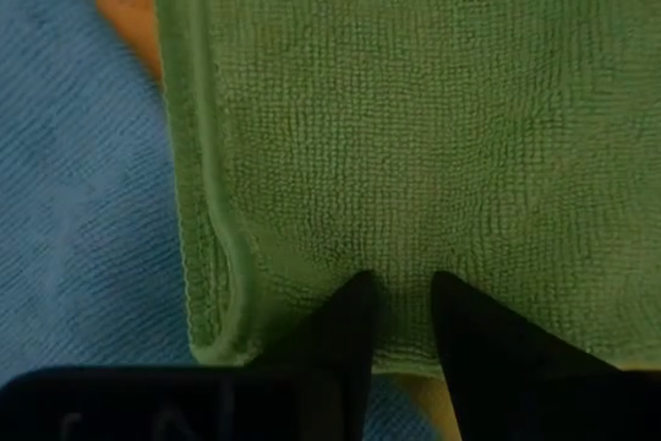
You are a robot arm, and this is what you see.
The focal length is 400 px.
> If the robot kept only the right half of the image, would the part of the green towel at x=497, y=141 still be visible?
Yes
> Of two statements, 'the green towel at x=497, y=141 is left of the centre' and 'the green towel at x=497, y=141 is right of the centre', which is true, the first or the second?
The second
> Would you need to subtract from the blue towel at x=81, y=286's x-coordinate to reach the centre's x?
No
